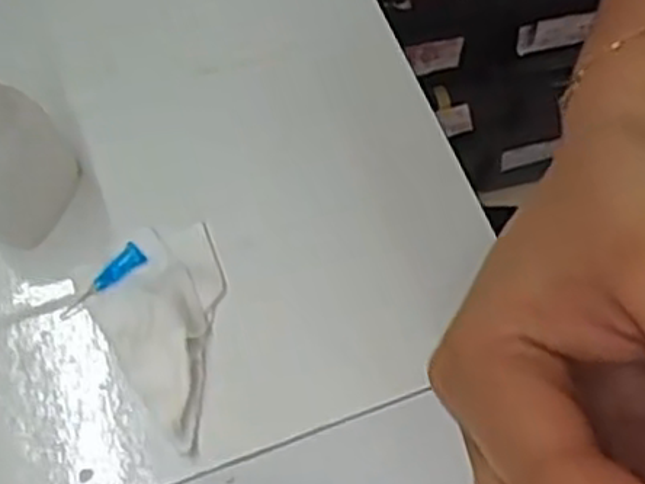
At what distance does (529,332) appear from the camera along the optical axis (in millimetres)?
184

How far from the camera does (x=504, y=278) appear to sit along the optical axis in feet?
0.63

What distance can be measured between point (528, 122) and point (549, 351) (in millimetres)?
889

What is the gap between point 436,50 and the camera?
0.91m

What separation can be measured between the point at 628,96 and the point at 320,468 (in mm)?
131

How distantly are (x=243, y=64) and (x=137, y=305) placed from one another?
0.10 metres

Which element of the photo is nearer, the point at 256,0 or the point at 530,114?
the point at 256,0

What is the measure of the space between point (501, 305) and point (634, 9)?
158 mm

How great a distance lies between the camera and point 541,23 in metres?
0.91

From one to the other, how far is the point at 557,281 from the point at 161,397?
0.13 metres

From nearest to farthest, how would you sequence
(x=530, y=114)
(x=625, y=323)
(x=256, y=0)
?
(x=625, y=323) < (x=256, y=0) < (x=530, y=114)

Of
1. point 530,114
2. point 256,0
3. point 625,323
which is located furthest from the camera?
point 530,114

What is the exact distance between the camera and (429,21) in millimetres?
1003

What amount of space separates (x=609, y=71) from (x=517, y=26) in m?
0.70

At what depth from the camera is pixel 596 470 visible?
0.525 ft

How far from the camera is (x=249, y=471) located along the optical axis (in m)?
0.27

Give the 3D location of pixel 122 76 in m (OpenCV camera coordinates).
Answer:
(-0.069, -0.057, 0.327)

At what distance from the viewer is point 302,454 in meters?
0.27

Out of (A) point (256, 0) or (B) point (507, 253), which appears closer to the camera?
(B) point (507, 253)

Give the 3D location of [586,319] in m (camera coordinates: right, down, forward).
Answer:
(0.051, 0.015, 0.183)

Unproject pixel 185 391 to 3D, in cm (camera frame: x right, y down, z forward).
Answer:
(-3.8, 4.1, 27.1)

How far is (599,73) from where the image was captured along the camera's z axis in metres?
0.24
